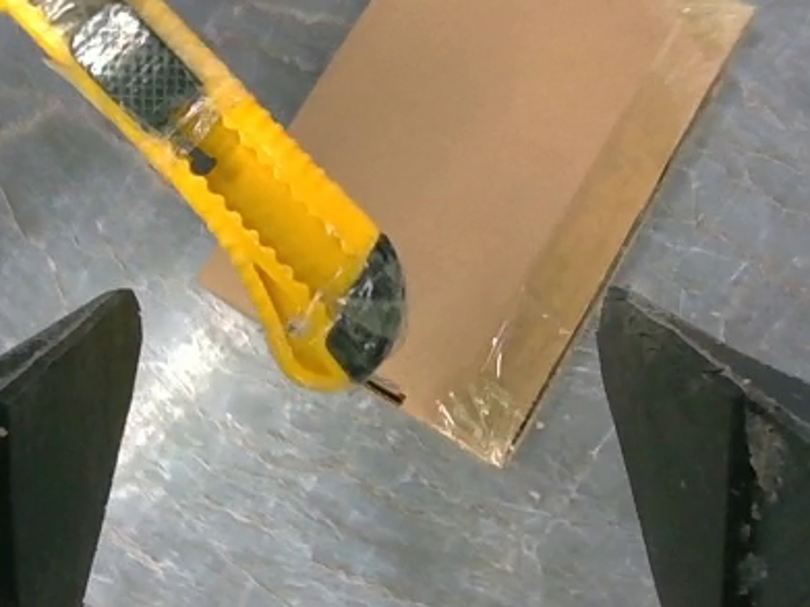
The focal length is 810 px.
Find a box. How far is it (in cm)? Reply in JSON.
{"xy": [504, 108], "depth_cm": 30.9}
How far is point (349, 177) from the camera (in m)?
0.308
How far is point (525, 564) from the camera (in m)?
0.306
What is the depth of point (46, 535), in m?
0.110
